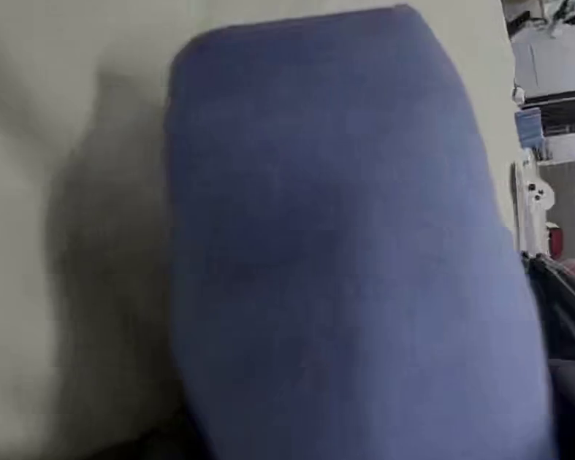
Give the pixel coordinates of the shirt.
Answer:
(362, 302)

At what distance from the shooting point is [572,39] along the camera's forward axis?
3863mm

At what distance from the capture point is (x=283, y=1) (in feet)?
0.37

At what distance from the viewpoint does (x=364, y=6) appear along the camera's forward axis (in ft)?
0.51

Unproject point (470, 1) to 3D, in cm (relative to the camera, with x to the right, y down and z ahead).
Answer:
(20.1, -27.1, 40.2)

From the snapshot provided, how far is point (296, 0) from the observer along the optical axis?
0.12 meters

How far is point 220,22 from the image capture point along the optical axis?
0.09m

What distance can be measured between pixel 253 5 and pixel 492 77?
0.50 metres

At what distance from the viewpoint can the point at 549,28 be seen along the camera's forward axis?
306.7 cm

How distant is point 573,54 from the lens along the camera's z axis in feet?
12.81

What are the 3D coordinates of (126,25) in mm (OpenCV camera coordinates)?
(-34, -38, 74)

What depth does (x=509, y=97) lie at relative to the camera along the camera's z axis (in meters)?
0.65
